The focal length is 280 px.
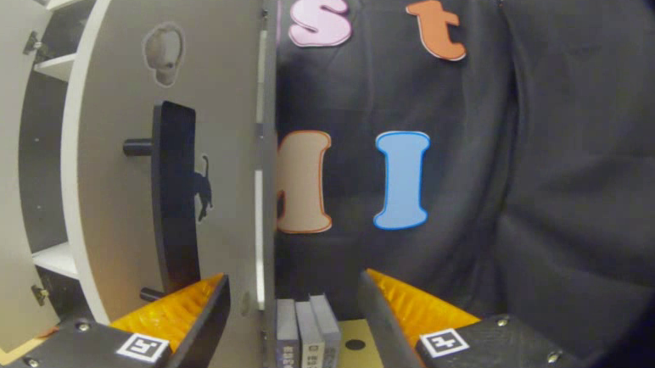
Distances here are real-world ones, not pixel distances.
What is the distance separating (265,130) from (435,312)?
0.297 metres

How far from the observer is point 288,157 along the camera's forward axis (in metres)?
0.725

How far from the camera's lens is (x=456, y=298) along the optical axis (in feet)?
2.852

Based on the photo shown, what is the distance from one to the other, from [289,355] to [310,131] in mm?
606

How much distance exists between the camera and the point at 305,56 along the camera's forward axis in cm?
70.5

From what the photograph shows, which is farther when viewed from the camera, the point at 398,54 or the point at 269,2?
the point at 398,54

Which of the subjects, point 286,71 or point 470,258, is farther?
point 470,258

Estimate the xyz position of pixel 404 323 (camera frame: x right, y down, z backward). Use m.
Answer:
(0.033, 0.064, -0.094)

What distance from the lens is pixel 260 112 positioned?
12.96 inches

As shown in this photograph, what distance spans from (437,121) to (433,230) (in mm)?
366

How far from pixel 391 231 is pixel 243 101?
62.6 centimetres

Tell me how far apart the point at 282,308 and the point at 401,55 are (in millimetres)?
813

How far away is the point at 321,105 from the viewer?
721 mm

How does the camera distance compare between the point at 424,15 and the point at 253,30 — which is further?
the point at 424,15

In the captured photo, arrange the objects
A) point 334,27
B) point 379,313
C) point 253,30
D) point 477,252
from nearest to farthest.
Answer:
point 379,313
point 253,30
point 334,27
point 477,252

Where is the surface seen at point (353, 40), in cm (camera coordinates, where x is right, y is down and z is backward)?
(9.1, -48.1, -70.8)

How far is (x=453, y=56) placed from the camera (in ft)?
2.374

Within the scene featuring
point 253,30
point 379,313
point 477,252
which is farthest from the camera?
point 477,252

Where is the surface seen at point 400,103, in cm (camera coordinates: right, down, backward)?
(21.7, -25.8, -73.5)

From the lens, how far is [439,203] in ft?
2.537

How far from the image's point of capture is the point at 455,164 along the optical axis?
0.760 m

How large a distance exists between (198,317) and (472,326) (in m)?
0.105

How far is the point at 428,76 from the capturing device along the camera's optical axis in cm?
73.0
